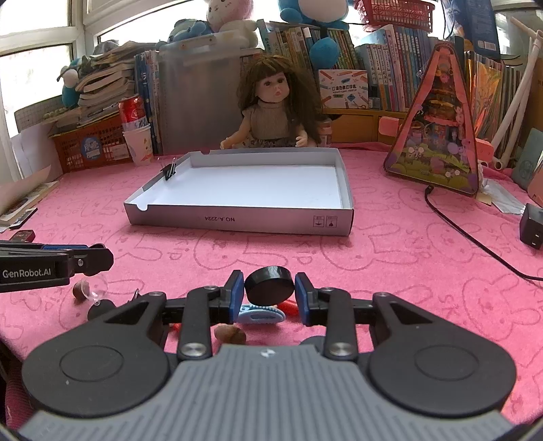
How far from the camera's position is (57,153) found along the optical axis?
648mm

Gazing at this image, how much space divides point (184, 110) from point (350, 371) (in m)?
0.67

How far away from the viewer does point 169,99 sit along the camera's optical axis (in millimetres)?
580

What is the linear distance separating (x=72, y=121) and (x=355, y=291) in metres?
0.85

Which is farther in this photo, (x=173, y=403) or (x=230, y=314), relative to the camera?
(x=230, y=314)

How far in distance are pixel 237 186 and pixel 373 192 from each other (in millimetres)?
217

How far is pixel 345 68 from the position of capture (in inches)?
20.90

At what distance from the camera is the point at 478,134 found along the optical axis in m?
0.45

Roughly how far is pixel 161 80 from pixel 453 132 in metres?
0.67

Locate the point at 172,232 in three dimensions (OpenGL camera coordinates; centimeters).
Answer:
(-12.3, -2.0, -30.8)

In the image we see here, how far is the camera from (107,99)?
542 millimetres

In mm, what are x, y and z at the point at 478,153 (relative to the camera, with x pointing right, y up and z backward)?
(362, 108, -315)

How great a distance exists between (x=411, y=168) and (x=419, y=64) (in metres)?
0.34

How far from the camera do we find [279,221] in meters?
0.28

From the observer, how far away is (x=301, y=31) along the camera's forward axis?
20.07 inches

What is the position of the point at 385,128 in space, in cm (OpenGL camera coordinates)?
(22.0, 16.6, -42.2)

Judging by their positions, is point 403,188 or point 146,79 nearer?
point 403,188

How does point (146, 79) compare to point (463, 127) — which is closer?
point (463, 127)

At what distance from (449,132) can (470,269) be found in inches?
9.71

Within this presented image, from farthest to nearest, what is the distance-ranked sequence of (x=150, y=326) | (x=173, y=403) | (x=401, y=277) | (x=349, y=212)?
1. (x=349, y=212)
2. (x=401, y=277)
3. (x=150, y=326)
4. (x=173, y=403)

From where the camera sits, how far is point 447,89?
29.2 cm

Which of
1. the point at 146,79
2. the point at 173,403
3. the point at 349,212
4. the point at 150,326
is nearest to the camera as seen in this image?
the point at 173,403

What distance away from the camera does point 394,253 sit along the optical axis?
24.7 centimetres
